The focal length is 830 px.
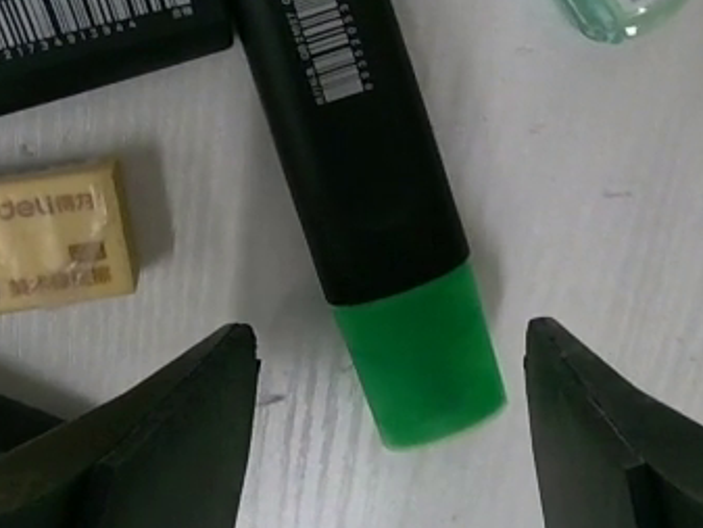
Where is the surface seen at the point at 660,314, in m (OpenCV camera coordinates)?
(0.066, 0.011, 0.172)

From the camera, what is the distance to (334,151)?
136mm

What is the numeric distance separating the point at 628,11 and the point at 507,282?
57mm

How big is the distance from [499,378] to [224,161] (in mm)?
66

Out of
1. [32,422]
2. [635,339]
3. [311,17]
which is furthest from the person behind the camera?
[635,339]

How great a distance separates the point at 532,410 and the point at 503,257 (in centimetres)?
3.2

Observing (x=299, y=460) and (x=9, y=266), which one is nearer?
(x=9, y=266)

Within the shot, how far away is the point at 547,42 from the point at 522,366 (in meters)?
0.066

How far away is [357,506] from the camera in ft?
0.575

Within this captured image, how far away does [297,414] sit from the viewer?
0.166 metres

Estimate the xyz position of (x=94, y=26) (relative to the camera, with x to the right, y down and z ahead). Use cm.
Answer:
(-3.8, -3.6, 12.6)

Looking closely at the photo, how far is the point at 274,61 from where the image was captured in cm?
13.2

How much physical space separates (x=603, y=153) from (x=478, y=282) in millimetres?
35

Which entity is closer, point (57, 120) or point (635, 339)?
point (57, 120)

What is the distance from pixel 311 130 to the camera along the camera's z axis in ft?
0.442

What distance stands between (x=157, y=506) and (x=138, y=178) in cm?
6.6

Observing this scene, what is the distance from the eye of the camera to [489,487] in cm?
17.9

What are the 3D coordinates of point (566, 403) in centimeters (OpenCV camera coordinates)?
(2.9, 1.9, 11.0)

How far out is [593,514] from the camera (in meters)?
0.093

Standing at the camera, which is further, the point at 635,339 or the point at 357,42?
the point at 635,339

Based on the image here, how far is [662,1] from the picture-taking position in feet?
0.449

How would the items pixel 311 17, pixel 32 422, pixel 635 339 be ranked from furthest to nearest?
pixel 635 339, pixel 32 422, pixel 311 17

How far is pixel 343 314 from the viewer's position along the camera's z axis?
5.80 inches
